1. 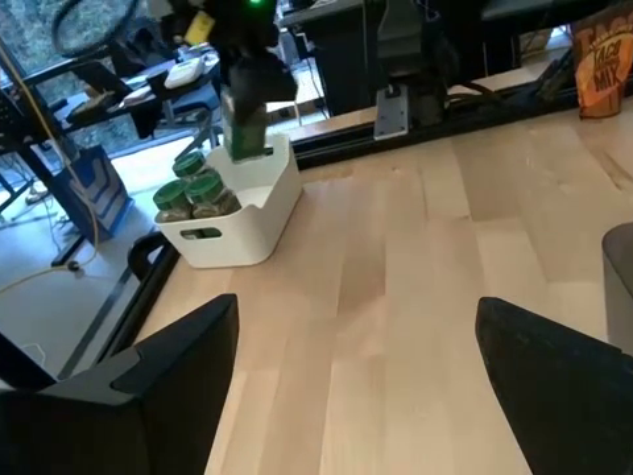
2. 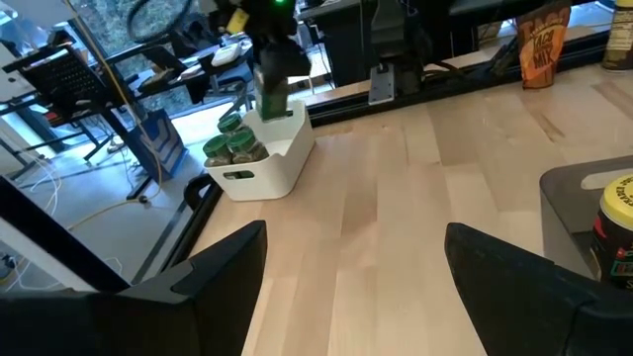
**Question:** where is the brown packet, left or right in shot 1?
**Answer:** right

